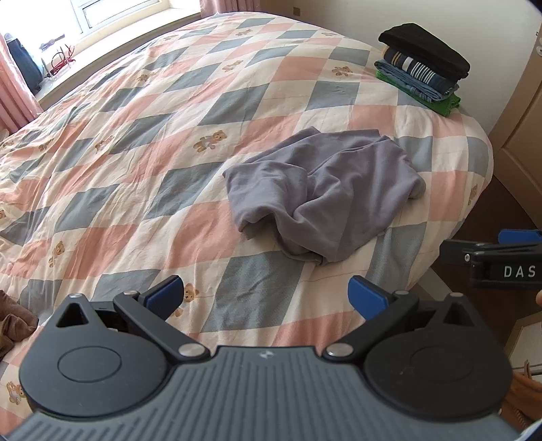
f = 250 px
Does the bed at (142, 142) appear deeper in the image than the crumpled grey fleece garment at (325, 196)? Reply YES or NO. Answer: YES
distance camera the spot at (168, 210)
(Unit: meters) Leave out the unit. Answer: 0.502
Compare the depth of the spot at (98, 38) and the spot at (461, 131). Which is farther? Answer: spot at (98, 38)
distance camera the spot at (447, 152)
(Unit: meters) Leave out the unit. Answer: 0.524
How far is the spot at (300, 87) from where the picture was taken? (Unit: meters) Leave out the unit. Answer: 0.650
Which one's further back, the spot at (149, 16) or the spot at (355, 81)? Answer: spot at (149, 16)
